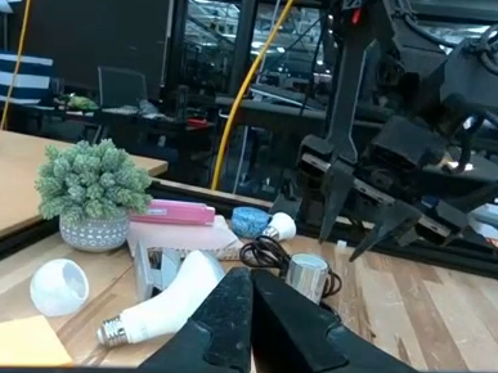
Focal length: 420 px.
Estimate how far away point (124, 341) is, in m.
0.380
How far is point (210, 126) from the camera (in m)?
2.336
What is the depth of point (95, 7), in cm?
329.0
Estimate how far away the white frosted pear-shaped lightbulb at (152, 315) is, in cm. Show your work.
True size ~ 12.4 cm
Edges: (116, 345), (218, 264)
Size in the image = sqrt((218 - 116)**2 + (345 - 264)**2) = 130 px
Depth = focal length * true size / size in the image = 420 * 12.4 / 130 = 40.1 cm
